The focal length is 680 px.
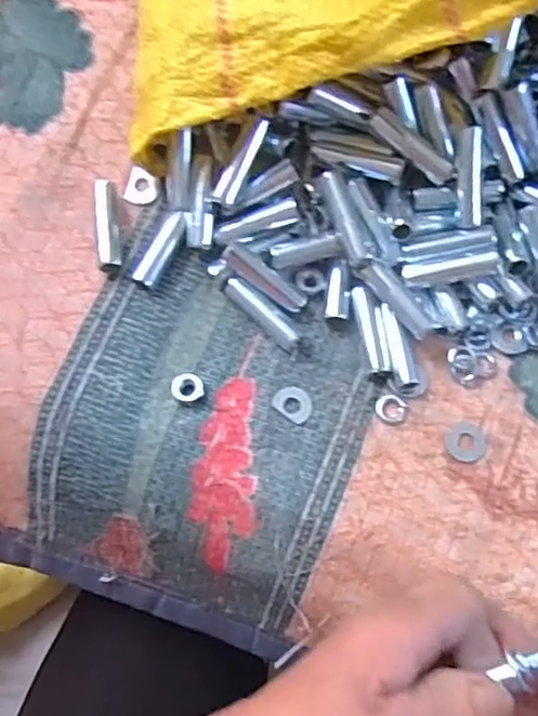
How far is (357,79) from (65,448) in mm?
214

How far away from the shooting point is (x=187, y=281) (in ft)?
1.091

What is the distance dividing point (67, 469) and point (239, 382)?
0.088m

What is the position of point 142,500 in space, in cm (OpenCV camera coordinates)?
(-5.7, 6.5, 31.0)

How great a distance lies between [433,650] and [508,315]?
0.163 meters

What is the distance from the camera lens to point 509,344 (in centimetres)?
32.5

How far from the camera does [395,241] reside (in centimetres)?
31.8

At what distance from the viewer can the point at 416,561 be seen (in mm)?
290

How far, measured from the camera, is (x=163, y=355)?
0.322 m

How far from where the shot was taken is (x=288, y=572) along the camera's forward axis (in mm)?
303

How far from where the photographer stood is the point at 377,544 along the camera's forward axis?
0.292 metres

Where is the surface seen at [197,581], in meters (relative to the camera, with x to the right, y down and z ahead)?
(-0.035, 0.110, 0.329)

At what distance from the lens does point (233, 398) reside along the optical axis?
0.316 m

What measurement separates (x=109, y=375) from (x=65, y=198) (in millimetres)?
91

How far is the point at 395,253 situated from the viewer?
318 millimetres

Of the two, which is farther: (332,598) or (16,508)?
(16,508)

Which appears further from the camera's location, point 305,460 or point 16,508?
point 16,508

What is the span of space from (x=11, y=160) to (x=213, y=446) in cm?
16.9

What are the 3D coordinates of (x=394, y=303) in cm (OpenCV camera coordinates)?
(5.8, -2.5, 31.5)

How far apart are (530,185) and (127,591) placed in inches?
11.18

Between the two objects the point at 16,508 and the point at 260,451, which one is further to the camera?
the point at 16,508
